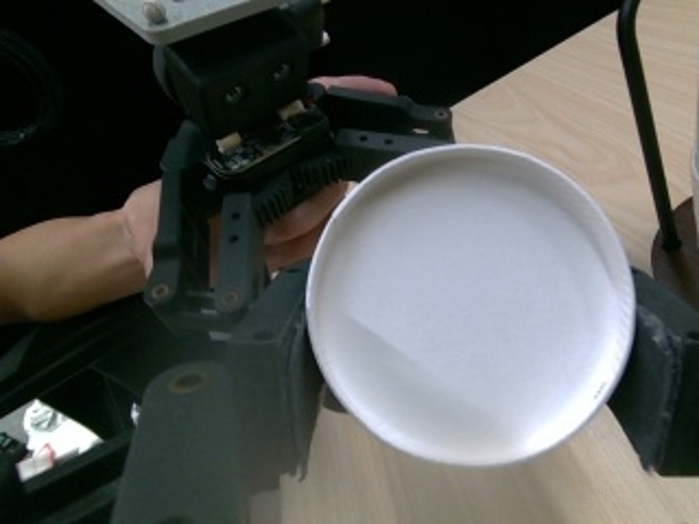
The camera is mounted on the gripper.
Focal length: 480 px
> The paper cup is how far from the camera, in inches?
3.1 inches
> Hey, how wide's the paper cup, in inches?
2.1 inches
